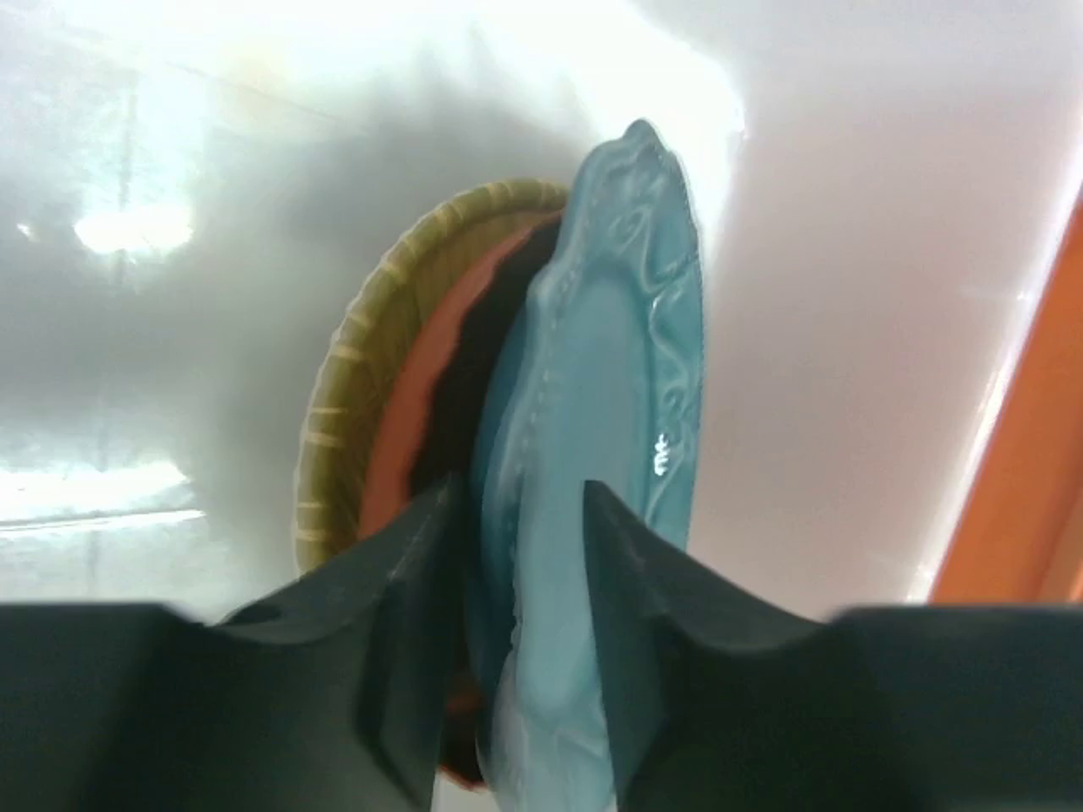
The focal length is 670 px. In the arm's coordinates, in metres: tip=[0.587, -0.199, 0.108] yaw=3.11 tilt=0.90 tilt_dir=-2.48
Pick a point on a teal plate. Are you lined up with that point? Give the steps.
Teal plate: pixel (596, 384)
Spot straight below the gripper: (342, 405)
Offset right in the picture ≈ 0.032 m
Offset up in the picture ≈ 0.017 m
Picture right, in the arm's axes = (cos(yaw), sin(yaw)) = (cos(3.11), sin(3.11)) = (-1.000, 0.032)
Picture up, in the arm's axes = (-sin(yaw), cos(yaw)) = (-0.032, -1.000)
Move = offset right × picture right + offset up × picture up = 0.032 × (-1.000, 0.032) + 0.017 × (-0.032, -1.000) = (-0.033, -0.016) m
New position = tip + move = (0.587, -0.199) + (-0.033, -0.016) = (0.554, -0.215) m
Length of the move = √((-0.033)² + (-0.016)²) = 0.037 m
Lined up (within 0.02 m)? 0.037 ≥ 0.02, so no
